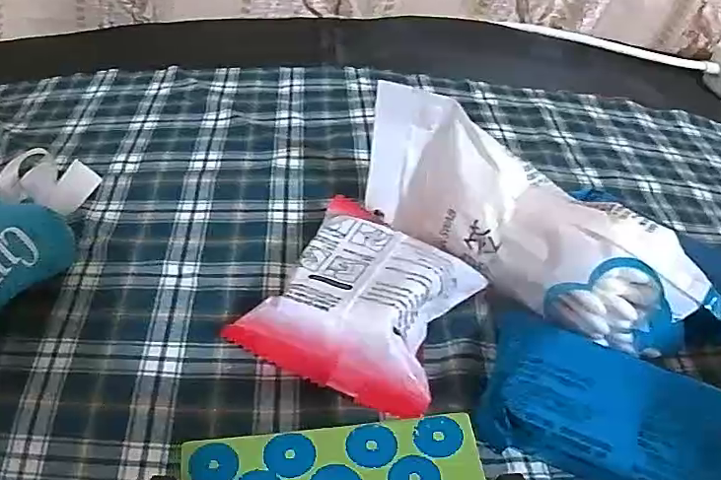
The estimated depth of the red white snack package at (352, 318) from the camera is 7.0 inches.
